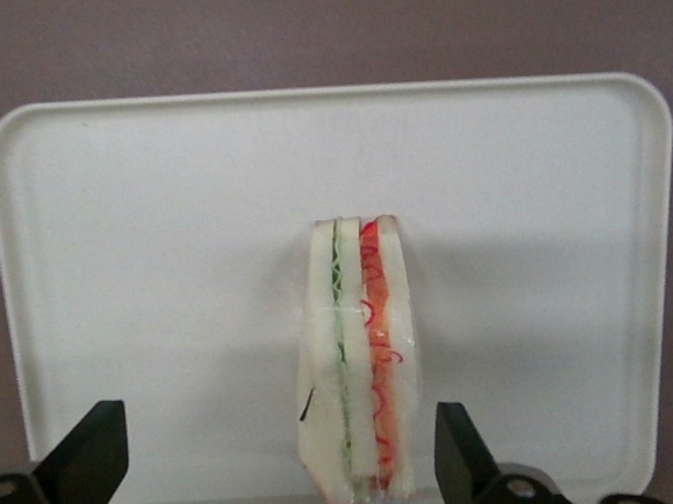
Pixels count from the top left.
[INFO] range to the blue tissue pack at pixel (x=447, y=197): not in frame
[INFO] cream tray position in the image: (x=158, y=247)
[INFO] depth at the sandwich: 24.6 cm
